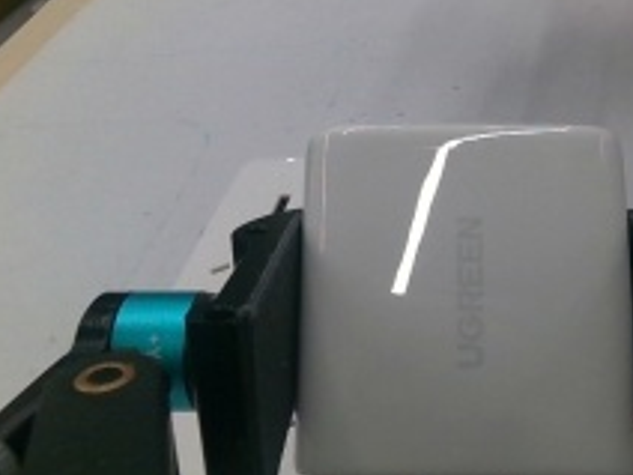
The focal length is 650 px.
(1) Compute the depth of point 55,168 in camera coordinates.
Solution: It's about 40.0cm away.
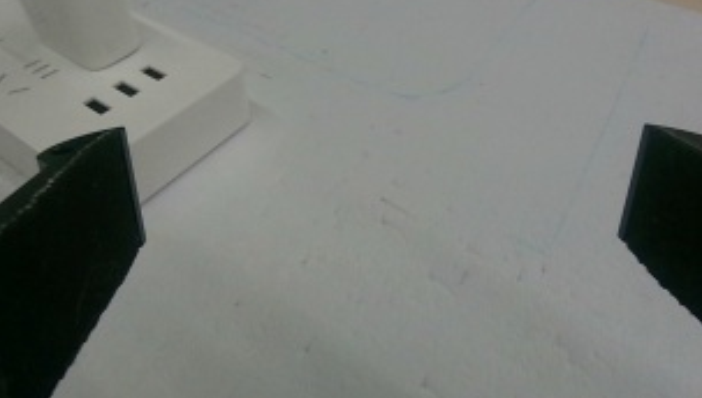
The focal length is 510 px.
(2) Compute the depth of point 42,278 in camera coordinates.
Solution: It's about 6.4cm away.
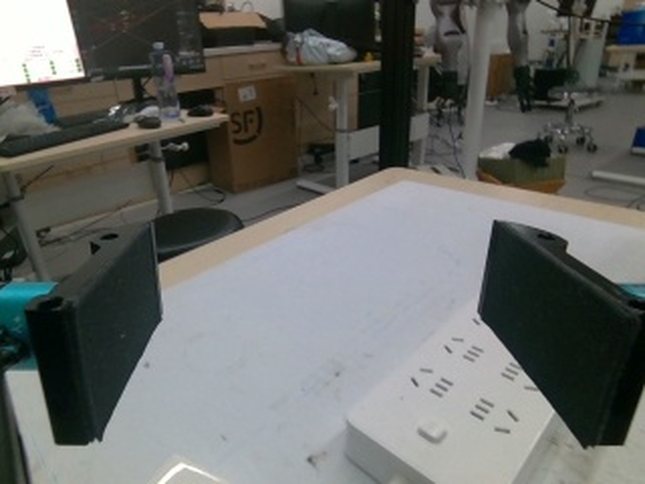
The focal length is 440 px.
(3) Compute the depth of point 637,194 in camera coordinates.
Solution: It's about 241.2cm away.
